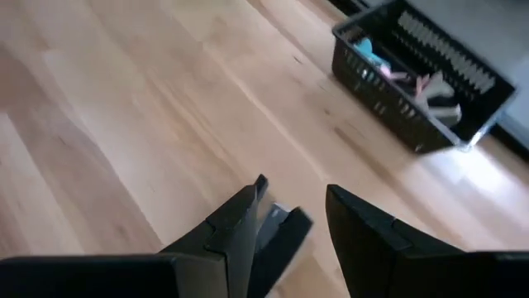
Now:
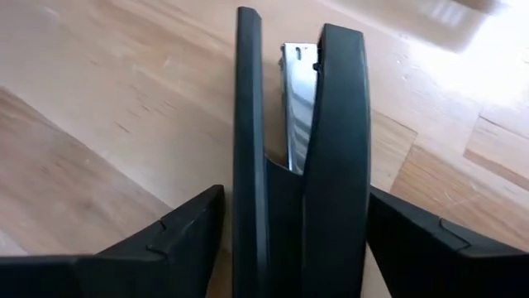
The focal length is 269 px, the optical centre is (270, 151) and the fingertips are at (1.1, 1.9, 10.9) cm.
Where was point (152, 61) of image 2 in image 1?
[179, 150]
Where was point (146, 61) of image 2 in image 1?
[176, 148]
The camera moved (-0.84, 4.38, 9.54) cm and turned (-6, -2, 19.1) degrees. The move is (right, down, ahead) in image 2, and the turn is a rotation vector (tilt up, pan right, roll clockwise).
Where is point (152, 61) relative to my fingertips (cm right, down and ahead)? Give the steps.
Match in image 1: (179, 150)
Lens distortion: small
Without the rotation = (179, 150) rotated by (6, 2, -19.1) degrees = (189, 150)
Parallax in y = 150 - 61 = 89 px
Pixels from centre = 150 - 151 = -1 px
Depth = (focal length * move down - pixels from centre * move ahead) / parallax = (269 * 4.38 - (-1) * 9.54) / 89 = (1178.22 - (-9.54)) / 89 = 1187.76 / 89 = 13.3 cm
Right of the camera = (x - centre x) * depth / focal length = (152 - 270) * 13.3 / 269 = -5.8 cm
Down from the camera = (y - centre y) * depth / focal length = (61 - 151) * 13.3 / 269 = -4.4 cm
From the fingertips = (right, down, depth) - fingertips = (-5.8, -4.4, 13.3) - (1.1, 1.9, 10.9) = (-6.9, -6.3, 2.4) cm
Is that point where the fingertips would close? no
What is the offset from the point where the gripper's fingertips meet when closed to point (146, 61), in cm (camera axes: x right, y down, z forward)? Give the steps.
Match in image 1: (176, 148)
Lens distortion: small
Without the rotation = (176, 148) rotated by (6, 2, -19.1) degrees = (186, 150)
Parallax in y = 150 - 61 = 89 px
Pixels from centre = 150 - 151 = -1 px
Depth = (focal length * move down - pixels from centre * move ahead) / parallax = (269 * 4.38 - (-1) * 9.54) / 89 = (1178.22 - (-9.54)) / 89 = 1187.76 / 89 = 13.3 cm
Right of the camera = (x - centre x) * depth / focal length = (146 - 270) * 13.3 / 269 = -6.1 cm
Down from the camera = (y - centre y) * depth / focal length = (61 - 151) * 13.3 / 269 = -4.4 cm
From the fingertips = (right, down, depth) - fingertips = (-6.1, -4.4, 13.3) - (1.1, 1.9, 10.9) = (-7.2, -6.3, 2.4) cm
Is that point where the fingertips would close? no
